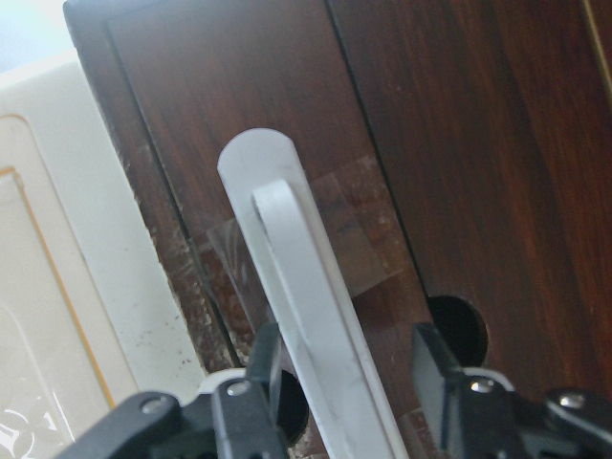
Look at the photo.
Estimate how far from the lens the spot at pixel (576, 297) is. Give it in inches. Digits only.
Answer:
7.4
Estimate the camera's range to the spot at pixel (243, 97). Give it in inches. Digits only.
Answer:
6.6
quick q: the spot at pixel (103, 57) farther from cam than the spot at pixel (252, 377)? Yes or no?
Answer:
yes
